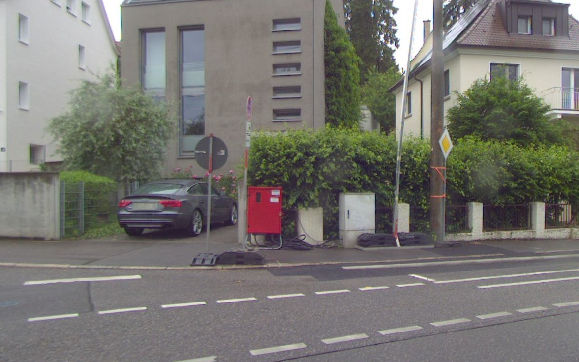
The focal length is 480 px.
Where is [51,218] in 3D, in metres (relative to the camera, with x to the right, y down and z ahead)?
(-5.50, 0.84, 11.90)

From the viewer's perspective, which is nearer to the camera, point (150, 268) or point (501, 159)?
point (150, 268)

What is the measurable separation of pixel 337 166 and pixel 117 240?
5131 mm

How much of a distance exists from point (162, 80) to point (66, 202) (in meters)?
8.14

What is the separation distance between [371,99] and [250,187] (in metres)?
30.8

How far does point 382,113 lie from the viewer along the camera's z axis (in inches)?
1551

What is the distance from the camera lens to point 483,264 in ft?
29.5

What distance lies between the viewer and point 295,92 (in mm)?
18303

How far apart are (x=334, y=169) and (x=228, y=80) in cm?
893

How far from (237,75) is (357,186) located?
9134 mm

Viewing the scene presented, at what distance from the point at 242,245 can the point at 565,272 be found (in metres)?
6.42

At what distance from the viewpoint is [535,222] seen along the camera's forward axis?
13613 mm

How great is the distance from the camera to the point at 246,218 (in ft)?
34.5

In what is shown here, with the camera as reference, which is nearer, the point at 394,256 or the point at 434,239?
the point at 394,256

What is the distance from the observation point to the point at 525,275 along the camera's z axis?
7.74 m

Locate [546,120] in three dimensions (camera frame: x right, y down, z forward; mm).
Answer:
(10390, -2357, 18719)

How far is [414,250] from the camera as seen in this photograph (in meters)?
10.1

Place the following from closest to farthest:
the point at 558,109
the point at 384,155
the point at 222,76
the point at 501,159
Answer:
the point at 384,155
the point at 501,159
the point at 222,76
the point at 558,109

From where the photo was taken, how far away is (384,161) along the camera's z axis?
466 inches

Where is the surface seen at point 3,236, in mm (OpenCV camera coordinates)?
(-6595, 1238, 11994)

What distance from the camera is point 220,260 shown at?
8621 mm

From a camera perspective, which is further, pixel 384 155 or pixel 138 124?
pixel 138 124

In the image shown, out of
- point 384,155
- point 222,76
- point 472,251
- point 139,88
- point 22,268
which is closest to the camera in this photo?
point 22,268
